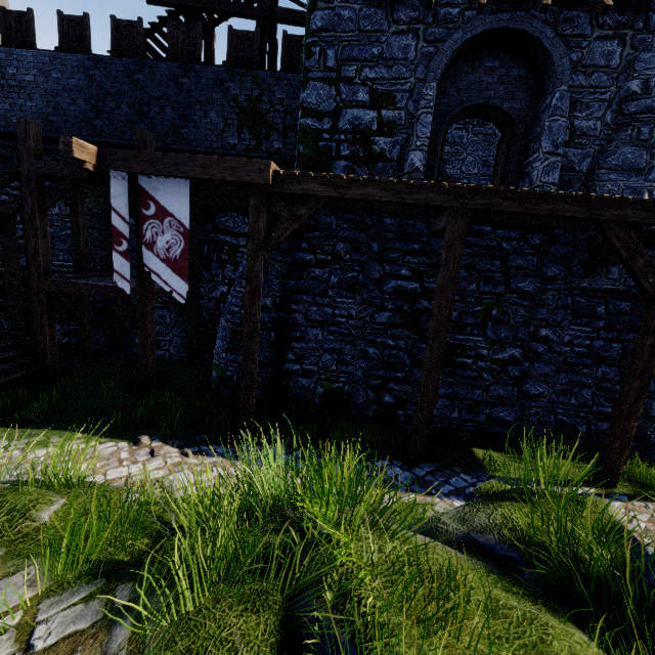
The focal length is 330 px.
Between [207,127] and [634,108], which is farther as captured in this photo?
[207,127]

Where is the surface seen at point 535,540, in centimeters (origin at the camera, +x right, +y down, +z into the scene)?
(174, 179, 274)

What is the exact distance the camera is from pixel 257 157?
11.1 meters

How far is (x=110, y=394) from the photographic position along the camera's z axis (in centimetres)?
903

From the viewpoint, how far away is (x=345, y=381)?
9039 mm

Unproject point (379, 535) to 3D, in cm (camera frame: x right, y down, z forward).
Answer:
(37, 149, 235)

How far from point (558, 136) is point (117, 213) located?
10.4m

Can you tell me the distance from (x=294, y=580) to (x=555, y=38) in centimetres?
1156

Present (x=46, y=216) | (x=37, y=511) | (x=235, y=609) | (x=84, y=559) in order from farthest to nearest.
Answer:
(x=46, y=216)
(x=37, y=511)
(x=84, y=559)
(x=235, y=609)

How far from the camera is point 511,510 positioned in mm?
3412

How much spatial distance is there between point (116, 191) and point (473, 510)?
8.48m

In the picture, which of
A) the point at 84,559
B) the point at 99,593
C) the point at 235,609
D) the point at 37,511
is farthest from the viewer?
the point at 37,511

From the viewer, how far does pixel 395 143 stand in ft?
28.5

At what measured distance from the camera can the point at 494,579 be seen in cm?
239

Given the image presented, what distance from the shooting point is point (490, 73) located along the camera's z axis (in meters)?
8.80

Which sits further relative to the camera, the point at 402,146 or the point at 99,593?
the point at 402,146

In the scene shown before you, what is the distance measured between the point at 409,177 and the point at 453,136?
30.8ft

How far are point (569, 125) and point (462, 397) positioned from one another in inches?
287

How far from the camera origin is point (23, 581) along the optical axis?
7.32ft

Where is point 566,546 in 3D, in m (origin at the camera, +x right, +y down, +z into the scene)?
(2.12, 1.94, 2.91)

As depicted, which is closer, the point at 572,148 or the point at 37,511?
the point at 37,511

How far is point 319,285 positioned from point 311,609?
764 centimetres

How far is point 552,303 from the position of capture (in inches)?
332
